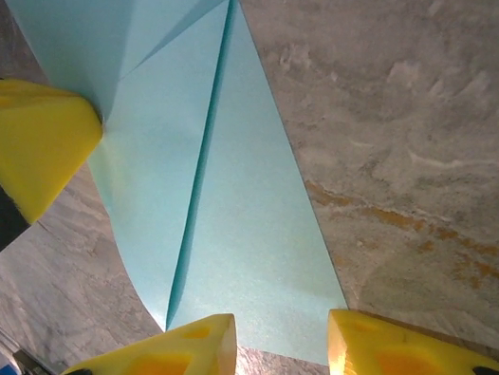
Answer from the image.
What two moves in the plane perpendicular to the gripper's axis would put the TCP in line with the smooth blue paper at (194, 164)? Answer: Aligning the claw with the smooth blue paper at (194, 164) in the gripper's frame takes 0.026 meters left and 0.032 meters up.
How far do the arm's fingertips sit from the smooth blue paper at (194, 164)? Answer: The smooth blue paper at (194, 164) is 0.052 meters away.
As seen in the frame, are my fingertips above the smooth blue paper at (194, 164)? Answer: No.
